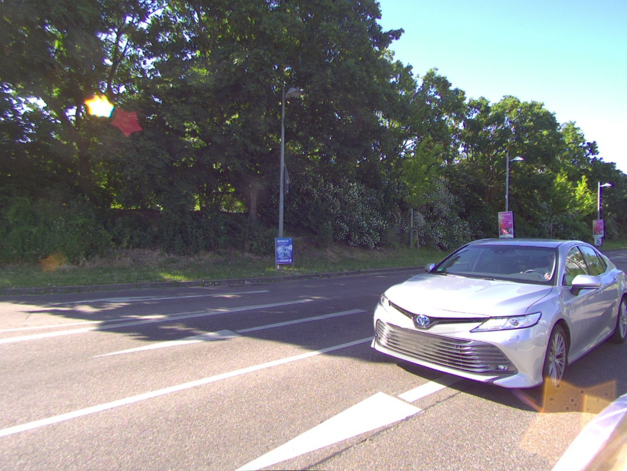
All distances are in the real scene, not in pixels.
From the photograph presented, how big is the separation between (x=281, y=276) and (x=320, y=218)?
7541 millimetres

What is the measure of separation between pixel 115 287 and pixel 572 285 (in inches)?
379

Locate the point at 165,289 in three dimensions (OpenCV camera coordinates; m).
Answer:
(-3.85, 1.36, 9.90)

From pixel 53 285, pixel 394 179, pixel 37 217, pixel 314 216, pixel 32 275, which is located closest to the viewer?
pixel 53 285

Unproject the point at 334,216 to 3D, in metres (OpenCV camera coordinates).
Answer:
(1.07, -0.96, 20.33)

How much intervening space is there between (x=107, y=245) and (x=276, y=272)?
224 inches

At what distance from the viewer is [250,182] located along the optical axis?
49.0 feet

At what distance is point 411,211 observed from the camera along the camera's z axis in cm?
2693

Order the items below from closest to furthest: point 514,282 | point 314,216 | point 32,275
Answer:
point 514,282 → point 32,275 → point 314,216

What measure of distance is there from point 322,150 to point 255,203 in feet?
11.7

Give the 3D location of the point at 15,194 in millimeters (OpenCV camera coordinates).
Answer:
(-9652, -1288, 12000)

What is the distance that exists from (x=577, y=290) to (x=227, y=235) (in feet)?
42.5

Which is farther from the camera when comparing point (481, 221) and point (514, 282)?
point (481, 221)

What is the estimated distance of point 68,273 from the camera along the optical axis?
10636mm

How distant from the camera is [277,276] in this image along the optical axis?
1249 centimetres

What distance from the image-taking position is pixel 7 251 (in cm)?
1077

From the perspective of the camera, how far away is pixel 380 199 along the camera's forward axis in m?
23.2

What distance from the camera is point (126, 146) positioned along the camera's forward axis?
1137cm

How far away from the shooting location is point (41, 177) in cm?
1513

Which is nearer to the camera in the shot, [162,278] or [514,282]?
[514,282]

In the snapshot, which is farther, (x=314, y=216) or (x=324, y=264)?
(x=314, y=216)

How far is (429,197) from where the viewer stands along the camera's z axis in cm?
2271

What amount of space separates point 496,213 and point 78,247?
2991 centimetres
